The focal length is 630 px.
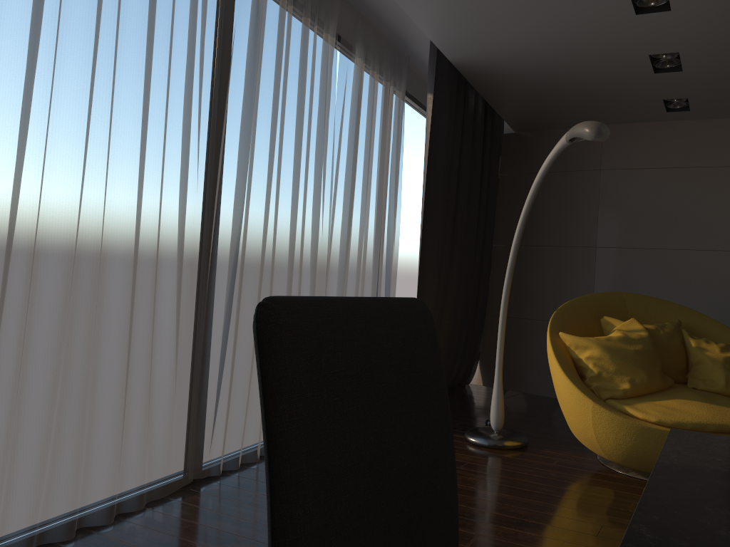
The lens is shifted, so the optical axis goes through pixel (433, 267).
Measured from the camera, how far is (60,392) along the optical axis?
217 cm

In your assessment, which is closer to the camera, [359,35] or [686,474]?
[686,474]

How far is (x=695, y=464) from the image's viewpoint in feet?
2.83

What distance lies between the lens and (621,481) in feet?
10.9

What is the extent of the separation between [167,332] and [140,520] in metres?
0.73

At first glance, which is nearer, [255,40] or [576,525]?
[576,525]

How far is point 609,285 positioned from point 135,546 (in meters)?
4.30

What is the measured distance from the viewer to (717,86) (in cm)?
444

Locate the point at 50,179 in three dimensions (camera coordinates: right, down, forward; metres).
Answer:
(-1.29, -0.30, 2.11)

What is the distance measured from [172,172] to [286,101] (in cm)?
100

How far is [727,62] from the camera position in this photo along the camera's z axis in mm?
3978

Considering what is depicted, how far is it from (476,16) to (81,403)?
9.00 ft

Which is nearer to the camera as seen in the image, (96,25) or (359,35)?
(96,25)

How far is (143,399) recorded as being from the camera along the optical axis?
249cm

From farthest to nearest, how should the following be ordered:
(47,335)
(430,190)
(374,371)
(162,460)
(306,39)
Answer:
(430,190) → (306,39) → (162,460) → (47,335) → (374,371)

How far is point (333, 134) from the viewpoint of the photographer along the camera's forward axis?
382 cm

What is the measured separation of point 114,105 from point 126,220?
43cm

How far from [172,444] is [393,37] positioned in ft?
10.0

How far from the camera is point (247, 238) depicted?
3.13 m

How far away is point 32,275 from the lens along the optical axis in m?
2.07

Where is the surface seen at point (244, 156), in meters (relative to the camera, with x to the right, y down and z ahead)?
(-0.89, -0.52, 2.95)

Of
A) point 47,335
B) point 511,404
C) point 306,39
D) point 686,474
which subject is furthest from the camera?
point 511,404

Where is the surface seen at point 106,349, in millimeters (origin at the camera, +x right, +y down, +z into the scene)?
(-1221, 306, 2339)
